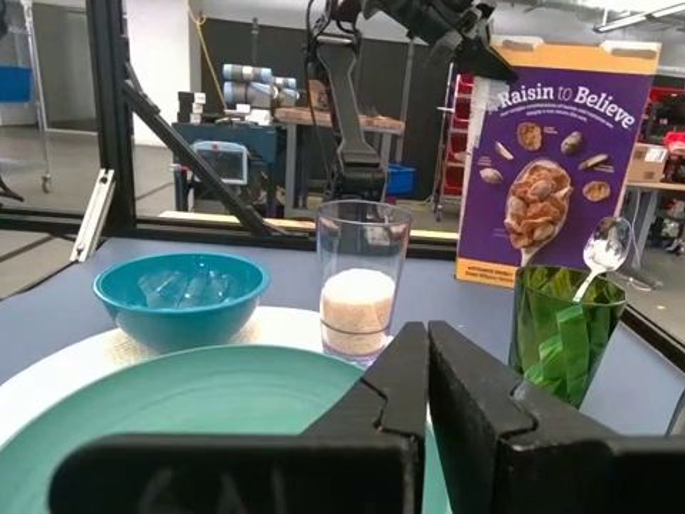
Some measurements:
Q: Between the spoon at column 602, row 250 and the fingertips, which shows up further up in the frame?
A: The spoon at column 602, row 250
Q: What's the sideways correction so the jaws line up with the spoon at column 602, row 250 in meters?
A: 0.182 m to the right
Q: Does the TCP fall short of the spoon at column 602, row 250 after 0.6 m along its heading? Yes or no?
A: No
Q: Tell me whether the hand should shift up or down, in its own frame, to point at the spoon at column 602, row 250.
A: Down
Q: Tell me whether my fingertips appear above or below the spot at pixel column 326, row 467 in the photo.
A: Above
